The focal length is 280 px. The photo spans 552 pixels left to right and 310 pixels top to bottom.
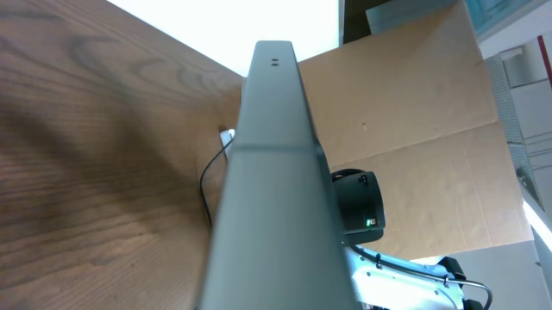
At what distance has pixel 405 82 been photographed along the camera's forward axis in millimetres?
966

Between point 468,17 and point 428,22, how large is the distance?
4.72 inches

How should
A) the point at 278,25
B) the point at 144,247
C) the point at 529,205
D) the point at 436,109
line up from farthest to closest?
the point at 529,205 → the point at 436,109 → the point at 278,25 → the point at 144,247

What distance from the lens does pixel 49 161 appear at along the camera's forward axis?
0.884ft

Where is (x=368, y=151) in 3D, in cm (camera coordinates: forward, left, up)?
(102.0, -32.8, 1.3)

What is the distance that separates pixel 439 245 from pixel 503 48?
2.65 meters

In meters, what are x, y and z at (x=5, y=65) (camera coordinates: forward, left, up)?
(0.256, 0.252, 0.083)

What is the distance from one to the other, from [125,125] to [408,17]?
987 mm

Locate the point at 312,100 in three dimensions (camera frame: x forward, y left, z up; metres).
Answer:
(1.052, -0.128, 0.207)

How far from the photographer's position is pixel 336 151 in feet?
3.43

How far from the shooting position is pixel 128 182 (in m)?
0.36

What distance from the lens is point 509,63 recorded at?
3022 millimetres

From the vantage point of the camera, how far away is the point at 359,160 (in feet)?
3.38

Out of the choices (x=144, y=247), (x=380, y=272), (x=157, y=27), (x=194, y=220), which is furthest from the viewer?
(x=157, y=27)

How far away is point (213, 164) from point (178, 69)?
21.2 cm

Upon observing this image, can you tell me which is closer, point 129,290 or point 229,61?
point 129,290

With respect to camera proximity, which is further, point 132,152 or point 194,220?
point 194,220

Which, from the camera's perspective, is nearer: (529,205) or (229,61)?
(229,61)

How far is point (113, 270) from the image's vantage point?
0.30m

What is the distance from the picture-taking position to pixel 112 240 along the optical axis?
311 mm

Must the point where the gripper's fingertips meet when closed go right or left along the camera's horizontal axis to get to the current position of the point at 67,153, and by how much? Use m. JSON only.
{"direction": "left", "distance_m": 0.219}

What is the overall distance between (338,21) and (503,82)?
3251mm

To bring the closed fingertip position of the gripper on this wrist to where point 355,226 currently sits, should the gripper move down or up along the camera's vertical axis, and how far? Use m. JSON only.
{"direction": "down", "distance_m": 0.030}

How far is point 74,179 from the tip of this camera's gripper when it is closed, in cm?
28.6

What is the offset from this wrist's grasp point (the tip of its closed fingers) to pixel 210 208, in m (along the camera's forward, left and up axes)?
(0.446, 0.130, -0.069)

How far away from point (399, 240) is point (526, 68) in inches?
124.70

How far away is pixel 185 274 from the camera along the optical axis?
16.22 inches
